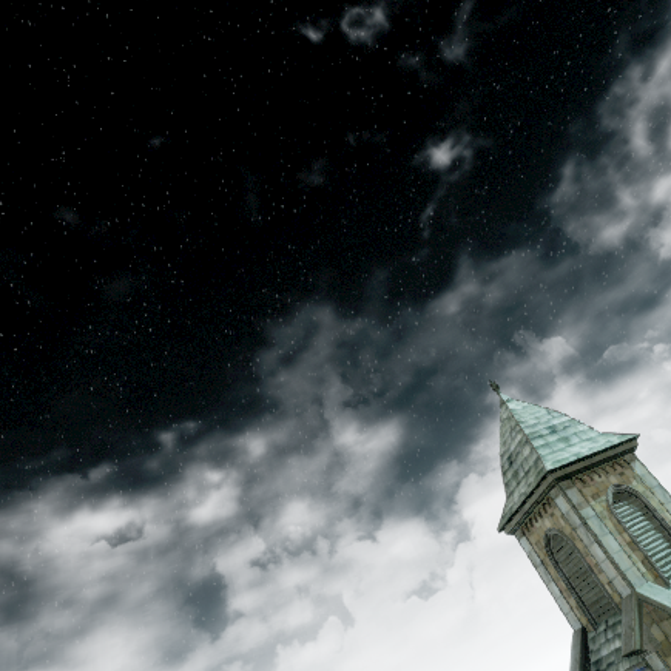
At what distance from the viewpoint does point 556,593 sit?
22569 mm

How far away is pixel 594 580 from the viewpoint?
20.4 metres

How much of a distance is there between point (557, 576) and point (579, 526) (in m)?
3.38

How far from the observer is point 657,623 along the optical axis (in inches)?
699

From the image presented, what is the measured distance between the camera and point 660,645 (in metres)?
17.3

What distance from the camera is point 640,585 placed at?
18587 mm

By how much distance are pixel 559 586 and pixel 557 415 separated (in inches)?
300

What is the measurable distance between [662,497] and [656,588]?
4.56m

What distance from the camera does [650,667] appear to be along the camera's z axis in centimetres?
1749

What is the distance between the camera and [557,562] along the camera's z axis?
22219 mm

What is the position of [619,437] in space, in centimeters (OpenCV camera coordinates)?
(1363, 490, 2295)

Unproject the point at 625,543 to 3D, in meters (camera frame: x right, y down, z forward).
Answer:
(11.69, 8.31, 19.60)

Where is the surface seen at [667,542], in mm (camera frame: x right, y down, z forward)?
(13664, 8462, 19962)

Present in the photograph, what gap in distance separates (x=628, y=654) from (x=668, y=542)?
499cm

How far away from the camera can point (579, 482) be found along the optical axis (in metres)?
21.3

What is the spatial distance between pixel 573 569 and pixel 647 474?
17.8 feet

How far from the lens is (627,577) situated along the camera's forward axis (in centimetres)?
1868
